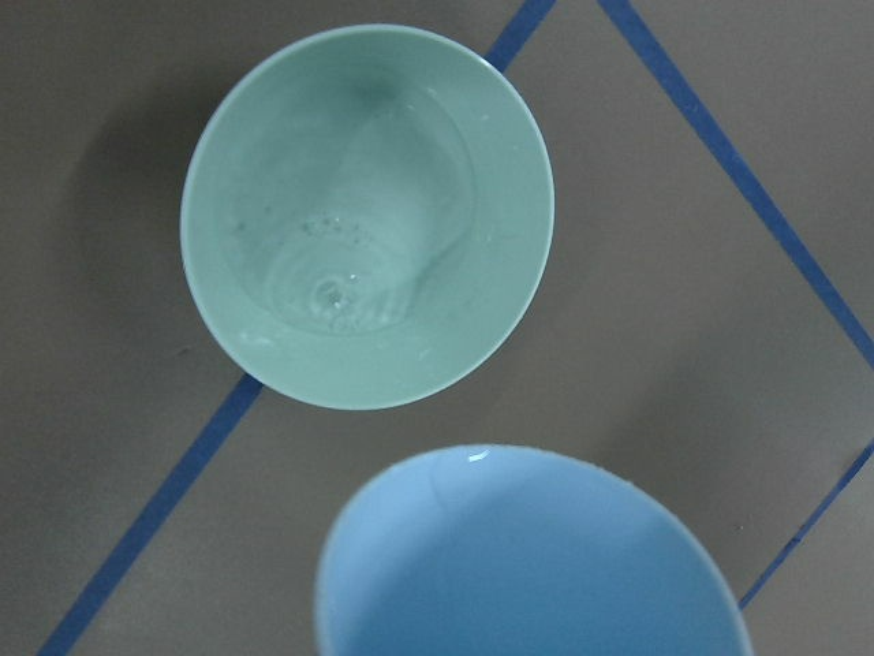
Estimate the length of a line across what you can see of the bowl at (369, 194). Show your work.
Actual size ≈ 11.9 cm
Opposite edges: (182, 216), (552, 216)
Size in the image = 552 - 182 = 370 px
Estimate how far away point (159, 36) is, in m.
0.194
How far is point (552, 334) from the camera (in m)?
0.292
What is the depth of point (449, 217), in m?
0.245
